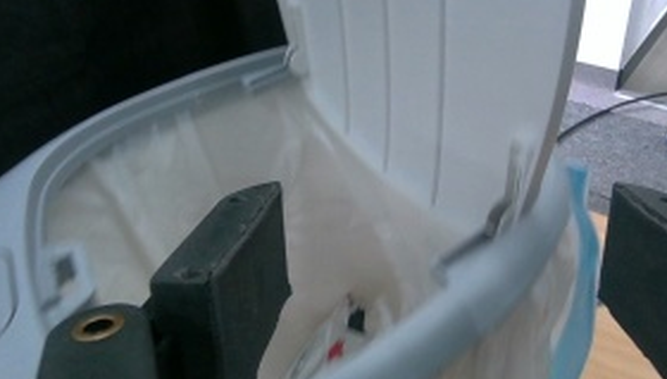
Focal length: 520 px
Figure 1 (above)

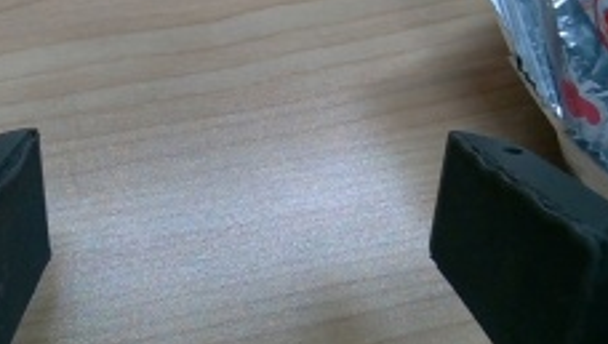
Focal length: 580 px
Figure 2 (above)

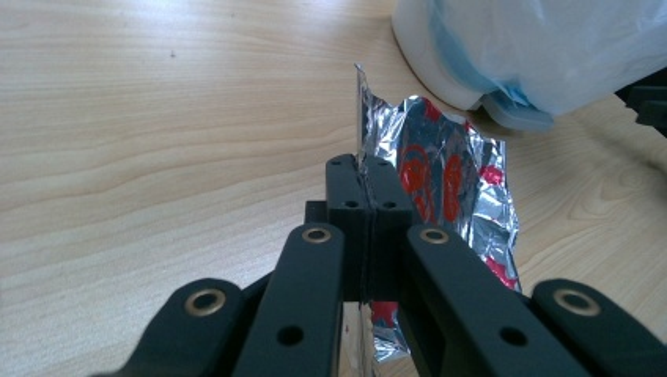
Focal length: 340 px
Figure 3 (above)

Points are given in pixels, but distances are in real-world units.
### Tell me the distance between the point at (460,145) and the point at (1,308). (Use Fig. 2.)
7.5 cm

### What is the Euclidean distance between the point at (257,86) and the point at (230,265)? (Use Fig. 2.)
4.6 cm

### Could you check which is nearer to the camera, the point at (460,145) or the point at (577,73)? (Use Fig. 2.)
the point at (460,145)

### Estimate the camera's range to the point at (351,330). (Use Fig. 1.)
34.5 cm

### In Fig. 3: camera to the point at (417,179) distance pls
13.8 cm

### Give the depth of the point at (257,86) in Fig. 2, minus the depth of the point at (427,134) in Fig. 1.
-4.5 cm

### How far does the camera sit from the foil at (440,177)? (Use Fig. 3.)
13.8 cm

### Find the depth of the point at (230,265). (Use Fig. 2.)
12.1 cm

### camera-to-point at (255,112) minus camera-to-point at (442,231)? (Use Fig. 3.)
14.3 cm

